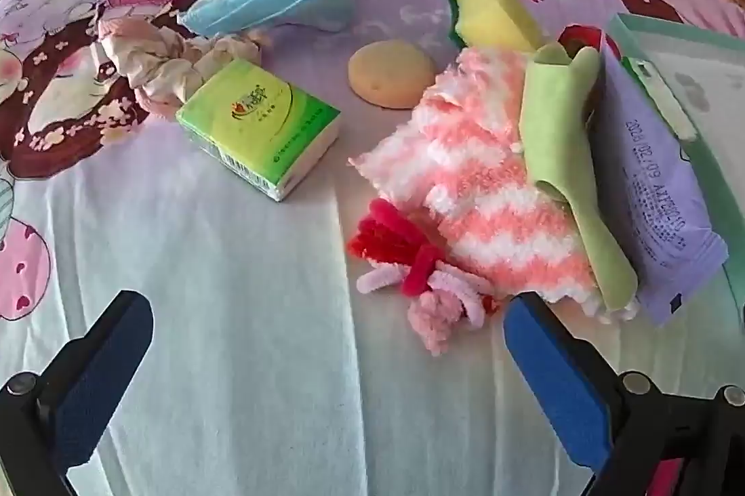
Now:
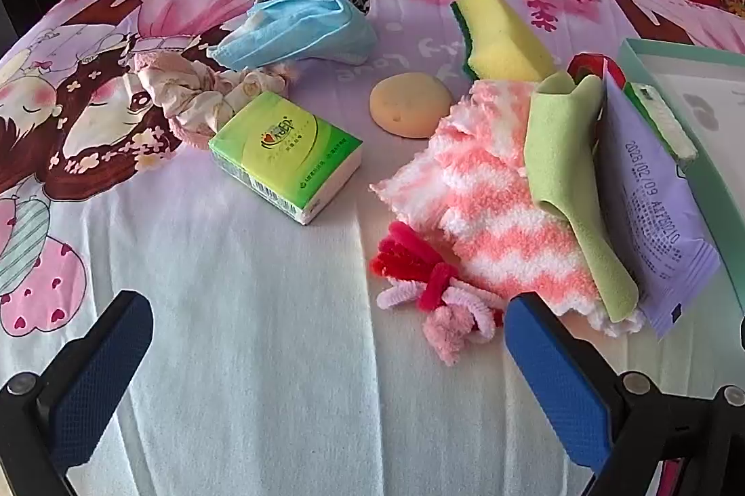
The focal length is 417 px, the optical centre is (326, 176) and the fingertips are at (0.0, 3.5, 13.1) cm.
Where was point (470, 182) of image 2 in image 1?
[458, 158]
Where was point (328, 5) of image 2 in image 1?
out of view
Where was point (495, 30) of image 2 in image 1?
out of view
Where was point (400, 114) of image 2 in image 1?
[380, 83]
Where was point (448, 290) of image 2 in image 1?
[434, 274]
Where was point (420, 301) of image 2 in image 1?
[404, 286]
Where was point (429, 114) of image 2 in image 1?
[411, 84]
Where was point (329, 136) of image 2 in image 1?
[305, 106]
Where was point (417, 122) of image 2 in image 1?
[398, 92]
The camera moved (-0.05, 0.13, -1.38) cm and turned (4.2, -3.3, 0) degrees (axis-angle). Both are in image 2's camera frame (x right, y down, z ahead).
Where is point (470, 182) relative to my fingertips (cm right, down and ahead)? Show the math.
Match in image 1: (458, 158)
Lens distortion: too large to triangulate
Depth ≈ 15.4 cm
Right of the camera ≈ 5.5 cm
Down from the camera ≈ 0.3 cm
Offset = (right, down, depth) - fingertips = (5.5, 0.3, 15.4) - (0.0, 3.5, 13.1) = (5.5, -3.2, 2.3) cm
If I closed now, would that point be between the fingertips? no
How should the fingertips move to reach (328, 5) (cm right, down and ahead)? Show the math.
Match in image 1: out of view, so can't triangulate
Depth ≈ 21.8 cm
Right of the camera ≈ 0.1 cm
Down from the camera ≈ -9.5 cm
Offset = (right, down, depth) - fingertips = (0.1, -9.5, 21.8) - (0.0, 3.5, 13.1) = (0.1, -13.0, 8.7) cm
If I closed now, would that point be between the fingertips? no
